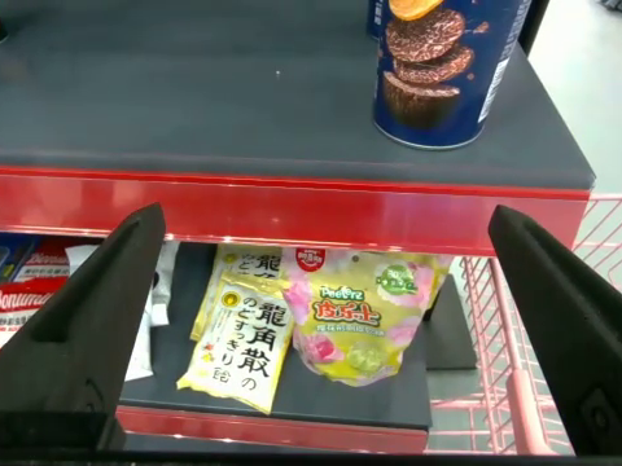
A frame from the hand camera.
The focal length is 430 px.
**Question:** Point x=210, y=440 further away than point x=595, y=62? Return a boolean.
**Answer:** false

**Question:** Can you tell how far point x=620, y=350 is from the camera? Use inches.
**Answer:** 3.1

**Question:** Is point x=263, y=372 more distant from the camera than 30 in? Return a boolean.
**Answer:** false

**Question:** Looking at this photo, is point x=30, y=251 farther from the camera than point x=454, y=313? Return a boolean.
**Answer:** false

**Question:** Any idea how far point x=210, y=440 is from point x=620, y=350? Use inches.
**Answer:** 23.6

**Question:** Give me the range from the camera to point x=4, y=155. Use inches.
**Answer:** 9.3

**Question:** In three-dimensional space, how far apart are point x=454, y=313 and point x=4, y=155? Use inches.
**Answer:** 45.5

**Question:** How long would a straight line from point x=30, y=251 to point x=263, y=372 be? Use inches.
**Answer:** 18.4

